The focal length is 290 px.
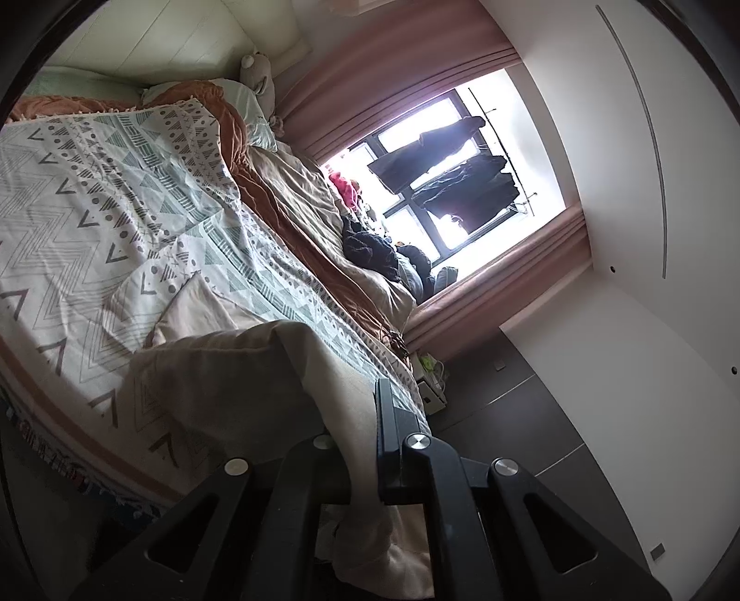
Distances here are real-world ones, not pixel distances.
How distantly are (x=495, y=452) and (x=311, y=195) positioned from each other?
1975 millimetres

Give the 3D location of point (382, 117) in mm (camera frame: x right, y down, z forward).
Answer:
(90, -1179, 1416)

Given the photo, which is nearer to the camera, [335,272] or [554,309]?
[335,272]

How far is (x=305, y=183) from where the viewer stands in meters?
1.36

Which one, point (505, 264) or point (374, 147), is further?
point (374, 147)

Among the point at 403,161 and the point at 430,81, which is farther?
the point at 403,161

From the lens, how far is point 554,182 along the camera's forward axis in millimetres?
1821

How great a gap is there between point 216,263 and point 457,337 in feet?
6.48

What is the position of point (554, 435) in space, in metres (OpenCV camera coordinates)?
(1.241, 0.801, 1.469)

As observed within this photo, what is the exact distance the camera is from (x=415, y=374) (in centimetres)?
199.1

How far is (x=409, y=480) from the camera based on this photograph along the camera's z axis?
7.0cm

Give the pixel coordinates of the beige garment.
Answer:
[240, 370]

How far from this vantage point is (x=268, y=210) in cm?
95.1

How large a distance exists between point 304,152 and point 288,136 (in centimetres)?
14.6

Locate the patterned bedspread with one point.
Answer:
(93, 194)

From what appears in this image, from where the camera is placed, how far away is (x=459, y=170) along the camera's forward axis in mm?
2198

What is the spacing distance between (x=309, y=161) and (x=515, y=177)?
1857 millimetres

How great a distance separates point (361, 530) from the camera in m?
0.08

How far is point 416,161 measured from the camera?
6.395 feet
